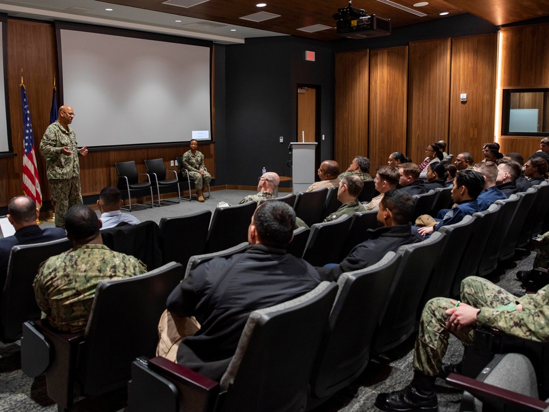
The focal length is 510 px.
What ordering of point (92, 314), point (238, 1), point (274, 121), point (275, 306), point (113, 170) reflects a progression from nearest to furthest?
point (275, 306)
point (92, 314)
point (238, 1)
point (113, 170)
point (274, 121)

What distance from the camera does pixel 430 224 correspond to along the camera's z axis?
4192 mm

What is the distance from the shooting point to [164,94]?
10033 millimetres

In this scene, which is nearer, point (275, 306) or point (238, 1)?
point (275, 306)

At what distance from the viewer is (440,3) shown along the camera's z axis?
28.2ft

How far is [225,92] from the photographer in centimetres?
1133

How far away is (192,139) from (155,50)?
1.86m

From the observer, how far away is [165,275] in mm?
2290

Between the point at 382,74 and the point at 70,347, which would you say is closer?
the point at 70,347

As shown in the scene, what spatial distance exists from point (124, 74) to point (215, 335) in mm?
8360

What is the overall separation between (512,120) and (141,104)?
22.7 feet

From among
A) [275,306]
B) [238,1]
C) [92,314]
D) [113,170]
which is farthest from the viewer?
[113,170]

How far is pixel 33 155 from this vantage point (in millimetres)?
7730

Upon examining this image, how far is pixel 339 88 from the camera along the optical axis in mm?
11815

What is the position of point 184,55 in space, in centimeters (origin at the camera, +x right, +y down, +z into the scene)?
(-180, -302, 1030)

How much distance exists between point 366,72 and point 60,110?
6752 mm

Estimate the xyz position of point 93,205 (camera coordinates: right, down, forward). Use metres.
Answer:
(-3.20, -0.01, 9.06)

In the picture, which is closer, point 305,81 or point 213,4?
point 213,4

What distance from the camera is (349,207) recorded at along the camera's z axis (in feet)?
13.2

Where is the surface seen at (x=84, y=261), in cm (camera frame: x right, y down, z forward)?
(-86, 25, 231)

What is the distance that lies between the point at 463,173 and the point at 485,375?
98.7 inches

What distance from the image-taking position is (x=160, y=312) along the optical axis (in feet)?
7.90

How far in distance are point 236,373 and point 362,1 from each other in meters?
7.52
